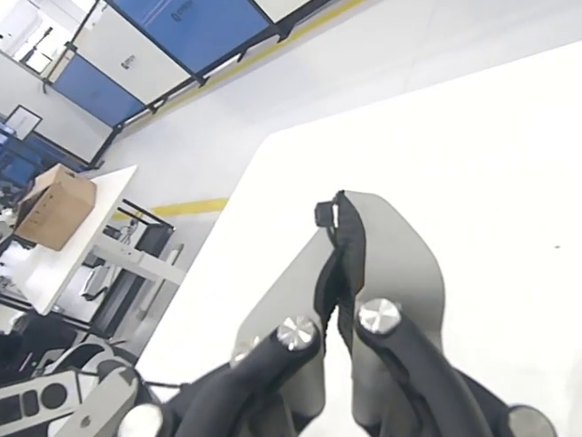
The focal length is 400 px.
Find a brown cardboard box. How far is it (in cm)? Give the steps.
Location: (58, 201)
Edges: (36, 243), (74, 172)
Size in the image = √((74 - 36)² + (243 - 172)²) = 81 px
True size ≈ 30.8 cm
Distance from the camera = focal length × true size / size in the image = 400 × 30.8 / 81 = 152.1 cm
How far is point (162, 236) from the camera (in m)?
2.344
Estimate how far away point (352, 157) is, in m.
0.535
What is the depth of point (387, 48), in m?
1.932
